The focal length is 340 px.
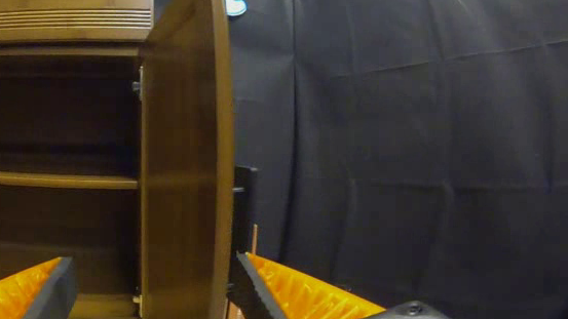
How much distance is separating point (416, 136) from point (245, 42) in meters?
0.721

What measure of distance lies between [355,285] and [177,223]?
927mm

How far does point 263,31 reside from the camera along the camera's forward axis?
120.0cm

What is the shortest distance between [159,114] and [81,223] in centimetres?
58.6

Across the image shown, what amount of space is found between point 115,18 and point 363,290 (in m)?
1.097

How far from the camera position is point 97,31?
390mm

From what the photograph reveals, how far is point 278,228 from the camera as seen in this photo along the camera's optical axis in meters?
1.299

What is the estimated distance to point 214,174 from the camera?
21.9 cm

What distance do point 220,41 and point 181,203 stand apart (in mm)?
165

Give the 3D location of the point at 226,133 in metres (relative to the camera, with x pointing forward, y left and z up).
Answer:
(0.214, 0.038, 0.019)

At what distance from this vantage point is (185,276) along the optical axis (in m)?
0.273

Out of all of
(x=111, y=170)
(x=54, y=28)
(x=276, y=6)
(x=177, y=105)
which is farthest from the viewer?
(x=276, y=6)

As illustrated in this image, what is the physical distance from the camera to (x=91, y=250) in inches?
29.16

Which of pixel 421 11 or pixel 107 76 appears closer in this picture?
pixel 107 76

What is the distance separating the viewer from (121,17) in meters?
0.407

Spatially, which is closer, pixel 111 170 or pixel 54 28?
pixel 54 28

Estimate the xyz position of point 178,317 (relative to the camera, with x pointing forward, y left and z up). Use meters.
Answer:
(0.296, 0.089, -0.189)

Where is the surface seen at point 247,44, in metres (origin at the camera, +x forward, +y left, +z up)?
(1.165, 0.120, 0.483)

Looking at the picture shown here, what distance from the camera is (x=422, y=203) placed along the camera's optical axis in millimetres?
895

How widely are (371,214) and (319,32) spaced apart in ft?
2.469

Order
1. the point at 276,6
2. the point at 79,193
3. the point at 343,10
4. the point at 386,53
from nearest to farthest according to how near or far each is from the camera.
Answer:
the point at 79,193 < the point at 386,53 < the point at 343,10 < the point at 276,6

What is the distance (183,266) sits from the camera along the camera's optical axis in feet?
0.926

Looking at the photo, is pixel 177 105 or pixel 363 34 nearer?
pixel 177 105
